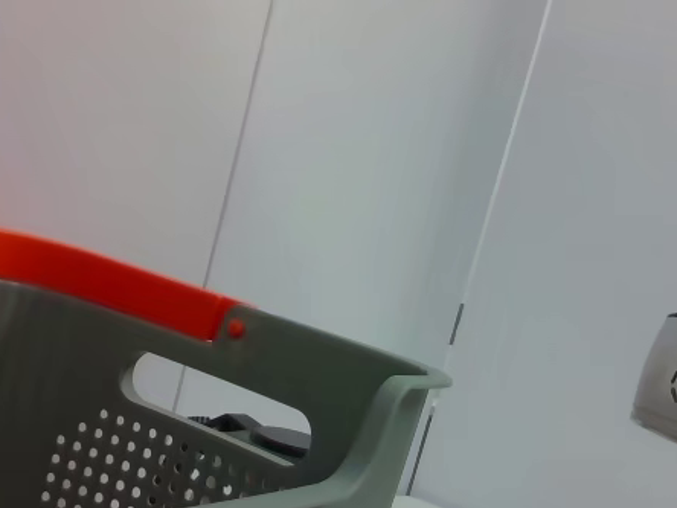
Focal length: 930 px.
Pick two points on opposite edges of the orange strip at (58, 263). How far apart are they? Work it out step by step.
True span ≈ 2.4 cm
Endpoints: (52, 290), (63, 244)
Apparent span = √((63 − 52)² + (290 − 244)²) = 47 px
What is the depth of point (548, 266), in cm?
91.0
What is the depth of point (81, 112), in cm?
49.9
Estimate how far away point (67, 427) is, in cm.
47.0
